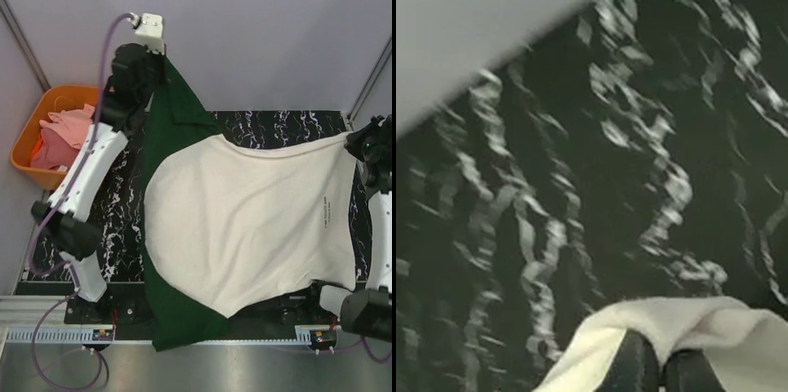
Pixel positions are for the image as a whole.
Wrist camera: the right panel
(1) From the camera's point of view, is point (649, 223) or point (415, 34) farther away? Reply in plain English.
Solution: Point (415, 34).
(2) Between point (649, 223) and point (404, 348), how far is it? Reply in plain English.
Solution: Roughly 241 millimetres in a straight line.
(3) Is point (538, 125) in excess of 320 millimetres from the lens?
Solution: Yes.
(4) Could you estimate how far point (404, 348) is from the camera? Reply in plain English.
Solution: The camera is 611 millimetres from point (404, 348).
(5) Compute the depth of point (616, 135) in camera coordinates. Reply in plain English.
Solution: Close to 568 millimetres.
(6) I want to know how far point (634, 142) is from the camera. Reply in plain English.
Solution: About 556 millimetres.
